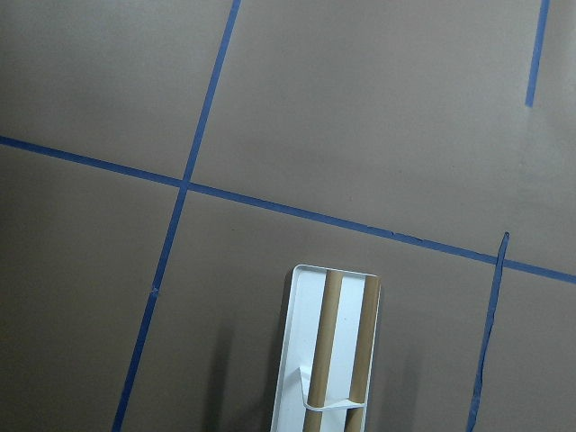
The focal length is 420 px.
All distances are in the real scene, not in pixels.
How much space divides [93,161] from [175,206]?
12.0cm

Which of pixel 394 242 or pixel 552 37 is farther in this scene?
pixel 552 37

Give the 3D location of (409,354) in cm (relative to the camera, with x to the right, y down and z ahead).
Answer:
(14.3, 16.1, 49.8)

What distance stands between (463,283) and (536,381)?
5.55 inches

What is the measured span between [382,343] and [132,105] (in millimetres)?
429

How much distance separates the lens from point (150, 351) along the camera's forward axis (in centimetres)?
49.6

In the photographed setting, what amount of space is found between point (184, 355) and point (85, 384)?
0.12 metres

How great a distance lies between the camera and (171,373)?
49.2 cm

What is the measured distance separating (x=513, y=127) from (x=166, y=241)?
0.46 meters

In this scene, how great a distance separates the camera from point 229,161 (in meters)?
0.53

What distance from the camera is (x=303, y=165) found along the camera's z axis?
1.729 ft

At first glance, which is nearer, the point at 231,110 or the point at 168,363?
the point at 168,363

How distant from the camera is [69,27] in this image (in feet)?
1.80

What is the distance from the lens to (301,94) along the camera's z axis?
1.768ft

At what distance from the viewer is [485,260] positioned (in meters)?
0.51

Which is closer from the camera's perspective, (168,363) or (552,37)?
(168,363)

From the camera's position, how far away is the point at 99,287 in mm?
505

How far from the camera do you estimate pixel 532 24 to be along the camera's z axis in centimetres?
55.4

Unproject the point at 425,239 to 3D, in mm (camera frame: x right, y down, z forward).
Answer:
(168, 26, 516)

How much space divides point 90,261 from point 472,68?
54.2cm

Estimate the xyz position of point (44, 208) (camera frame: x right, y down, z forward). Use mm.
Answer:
(-301, -13, 516)
